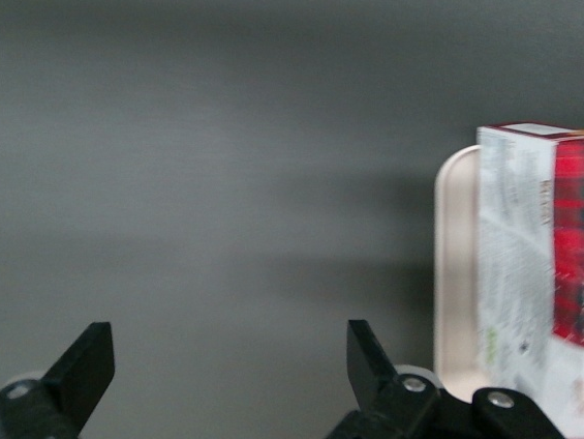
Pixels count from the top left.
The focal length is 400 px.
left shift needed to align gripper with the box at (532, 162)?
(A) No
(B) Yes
(A) No
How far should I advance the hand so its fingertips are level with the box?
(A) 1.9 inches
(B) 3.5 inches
(B) 3.5 inches
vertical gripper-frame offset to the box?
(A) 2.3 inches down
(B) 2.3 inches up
(B) 2.3 inches up
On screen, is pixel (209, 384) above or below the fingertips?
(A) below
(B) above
(A) below
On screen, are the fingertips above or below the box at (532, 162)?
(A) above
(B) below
(B) below
